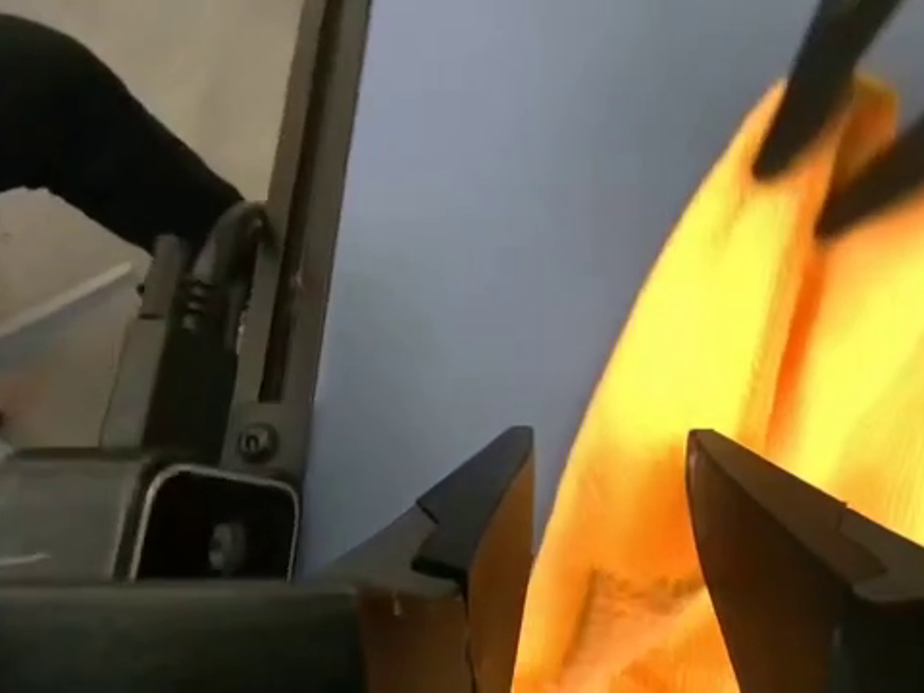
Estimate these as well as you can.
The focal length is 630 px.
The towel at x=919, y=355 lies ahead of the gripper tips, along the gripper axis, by 38 mm.
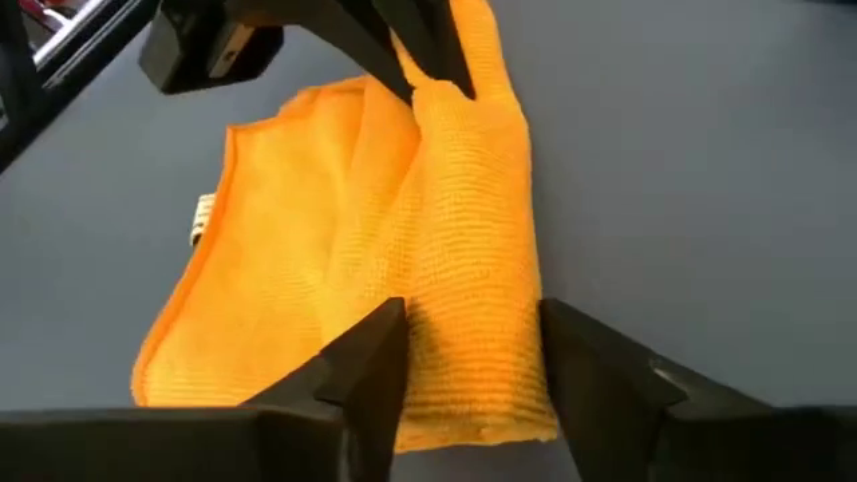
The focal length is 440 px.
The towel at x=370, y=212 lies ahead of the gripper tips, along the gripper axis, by 40 mm.
